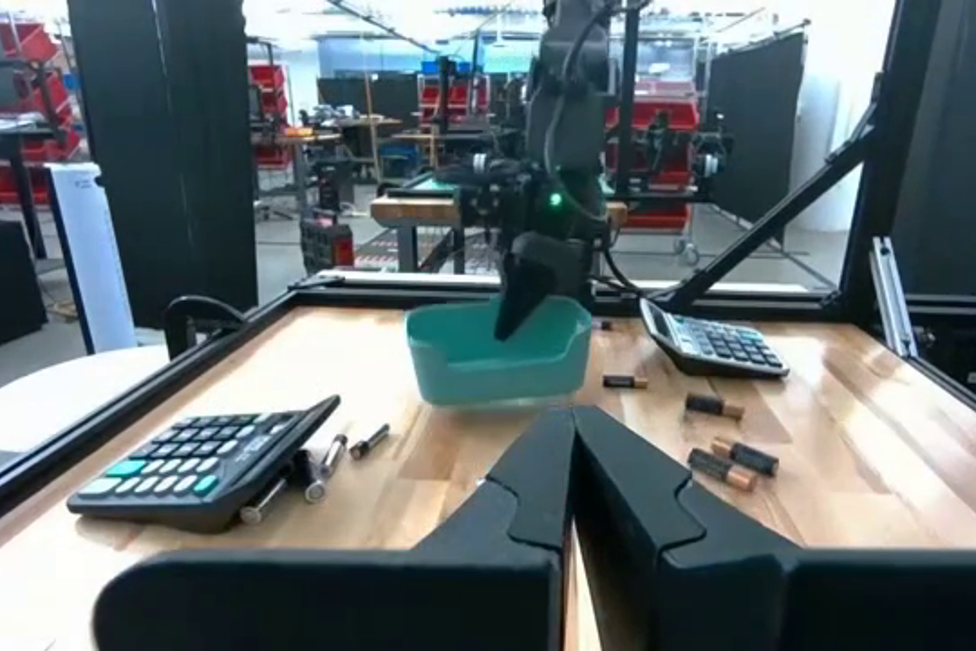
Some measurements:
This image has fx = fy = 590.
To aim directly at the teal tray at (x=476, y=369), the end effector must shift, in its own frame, down.
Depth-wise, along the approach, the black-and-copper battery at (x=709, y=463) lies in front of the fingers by 27.3 centimetres.
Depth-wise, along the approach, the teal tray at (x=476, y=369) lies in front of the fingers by 33.9 centimetres.
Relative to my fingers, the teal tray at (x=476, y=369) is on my left.
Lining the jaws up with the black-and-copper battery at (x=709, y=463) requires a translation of 12.5 centimetres to the right and 18.2 centimetres down.
